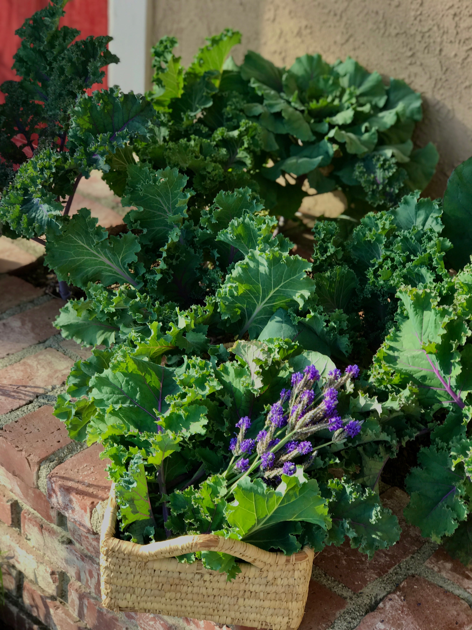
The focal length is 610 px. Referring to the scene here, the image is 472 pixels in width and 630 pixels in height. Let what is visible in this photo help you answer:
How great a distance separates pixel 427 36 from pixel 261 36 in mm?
813

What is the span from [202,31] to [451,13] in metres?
1.24

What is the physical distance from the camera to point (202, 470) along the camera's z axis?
1.27 m

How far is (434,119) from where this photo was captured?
248cm

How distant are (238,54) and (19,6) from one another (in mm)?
1305

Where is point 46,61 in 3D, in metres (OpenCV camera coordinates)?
(-0.57, -0.76, 1.85)

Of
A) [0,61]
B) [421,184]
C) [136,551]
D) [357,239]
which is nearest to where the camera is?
[136,551]

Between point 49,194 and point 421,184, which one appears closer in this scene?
point 49,194

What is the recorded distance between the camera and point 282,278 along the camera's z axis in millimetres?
1422

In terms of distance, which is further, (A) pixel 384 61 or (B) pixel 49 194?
(A) pixel 384 61

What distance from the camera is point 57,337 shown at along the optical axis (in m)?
1.93

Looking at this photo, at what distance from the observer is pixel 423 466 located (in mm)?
1373

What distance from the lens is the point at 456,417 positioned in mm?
1354

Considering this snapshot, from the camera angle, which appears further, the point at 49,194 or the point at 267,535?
the point at 49,194

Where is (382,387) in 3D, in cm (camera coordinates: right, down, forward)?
(33, 16, 137)

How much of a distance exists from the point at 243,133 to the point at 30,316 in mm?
982

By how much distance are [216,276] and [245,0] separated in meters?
1.83

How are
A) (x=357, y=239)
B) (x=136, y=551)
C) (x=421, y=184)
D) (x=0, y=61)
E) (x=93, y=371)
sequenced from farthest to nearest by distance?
(x=0, y=61)
(x=421, y=184)
(x=357, y=239)
(x=93, y=371)
(x=136, y=551)

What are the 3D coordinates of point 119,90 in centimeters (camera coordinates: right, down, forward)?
(-31, -60, 164)

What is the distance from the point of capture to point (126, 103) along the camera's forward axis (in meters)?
1.63

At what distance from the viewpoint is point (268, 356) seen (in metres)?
1.29

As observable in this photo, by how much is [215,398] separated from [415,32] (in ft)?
6.02

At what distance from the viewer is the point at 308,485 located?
1.07 metres
